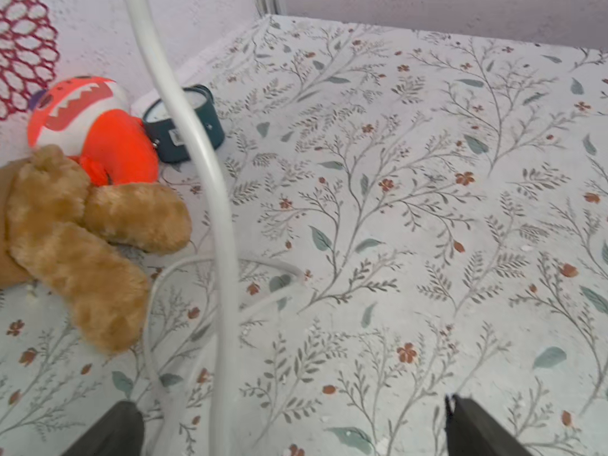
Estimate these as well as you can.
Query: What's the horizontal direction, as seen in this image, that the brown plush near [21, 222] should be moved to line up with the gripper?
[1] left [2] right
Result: 2
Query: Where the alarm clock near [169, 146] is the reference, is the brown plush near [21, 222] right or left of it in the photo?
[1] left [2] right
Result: 1
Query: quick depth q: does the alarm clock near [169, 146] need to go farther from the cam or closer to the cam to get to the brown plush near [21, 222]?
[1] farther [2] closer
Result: 2
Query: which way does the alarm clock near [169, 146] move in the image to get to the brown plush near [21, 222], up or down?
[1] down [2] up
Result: 1
